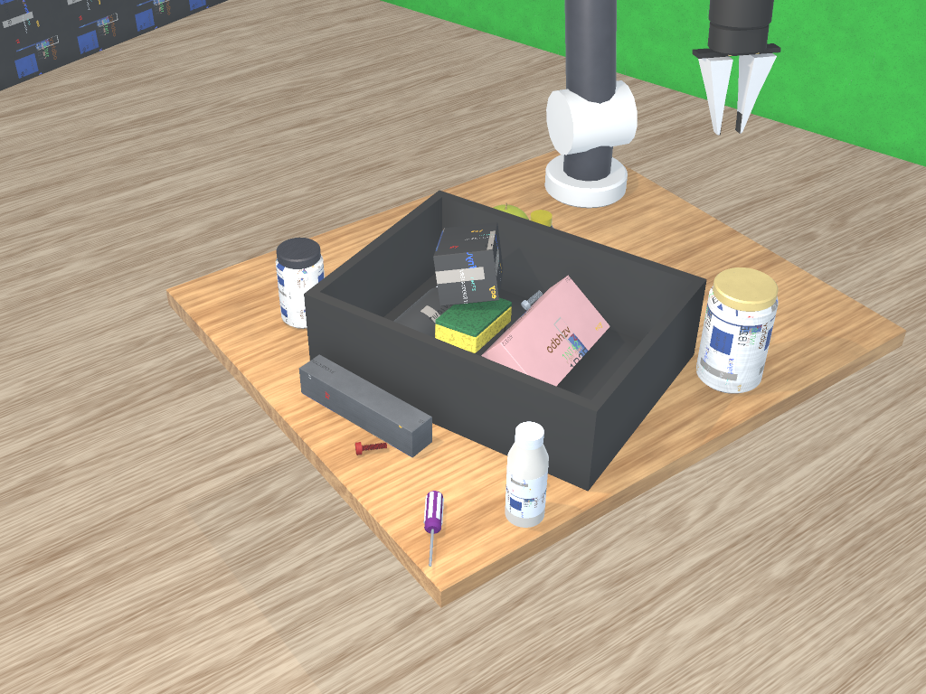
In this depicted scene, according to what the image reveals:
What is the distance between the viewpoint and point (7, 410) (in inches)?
105.25

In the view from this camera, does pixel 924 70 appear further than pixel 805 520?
Yes

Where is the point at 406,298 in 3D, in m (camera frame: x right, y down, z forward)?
(-0.079, -0.067, 1.585)

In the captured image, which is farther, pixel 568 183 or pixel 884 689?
pixel 884 689

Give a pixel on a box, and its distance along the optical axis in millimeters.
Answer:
[551, 334], 1415 millimeters

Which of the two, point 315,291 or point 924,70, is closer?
point 315,291

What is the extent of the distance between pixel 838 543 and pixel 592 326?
1.178 metres

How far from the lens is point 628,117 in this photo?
1.727 meters

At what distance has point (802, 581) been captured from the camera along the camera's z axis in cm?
228.8

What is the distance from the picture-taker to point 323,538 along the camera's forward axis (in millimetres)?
2368

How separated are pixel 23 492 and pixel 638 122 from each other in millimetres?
2353

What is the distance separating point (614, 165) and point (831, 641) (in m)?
1.028

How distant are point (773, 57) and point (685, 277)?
282 millimetres

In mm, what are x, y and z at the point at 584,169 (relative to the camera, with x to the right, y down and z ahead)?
(189, -276, 1774)

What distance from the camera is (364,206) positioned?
3.420m

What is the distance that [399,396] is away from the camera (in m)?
1.393

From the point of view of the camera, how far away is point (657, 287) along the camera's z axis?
1455 millimetres

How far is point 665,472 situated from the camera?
1340mm
